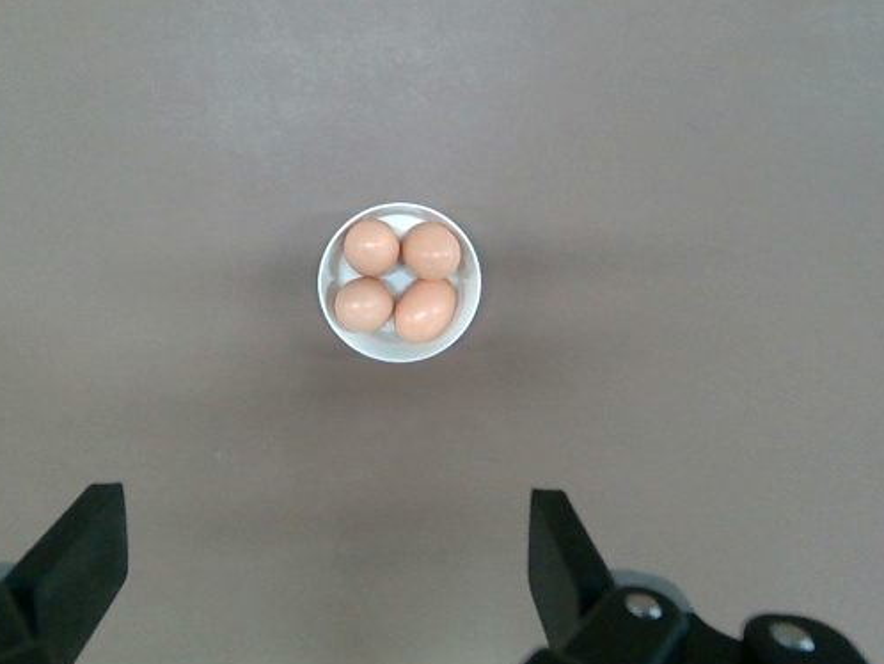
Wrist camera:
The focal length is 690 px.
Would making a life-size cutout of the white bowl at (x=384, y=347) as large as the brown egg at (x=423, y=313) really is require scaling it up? no
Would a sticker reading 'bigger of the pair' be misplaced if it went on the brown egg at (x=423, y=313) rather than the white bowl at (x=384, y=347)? yes
